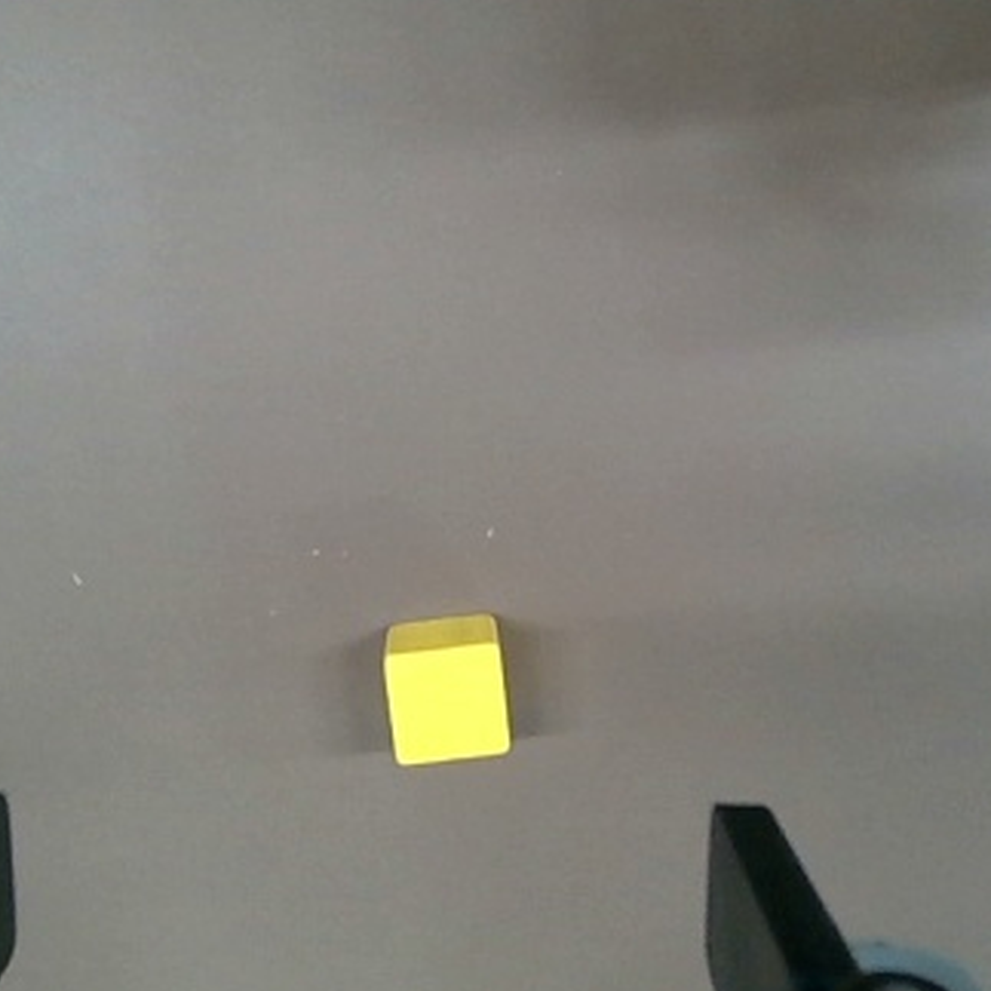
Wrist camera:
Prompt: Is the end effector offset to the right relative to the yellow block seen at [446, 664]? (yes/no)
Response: no

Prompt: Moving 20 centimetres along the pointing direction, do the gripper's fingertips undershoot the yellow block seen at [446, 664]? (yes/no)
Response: yes

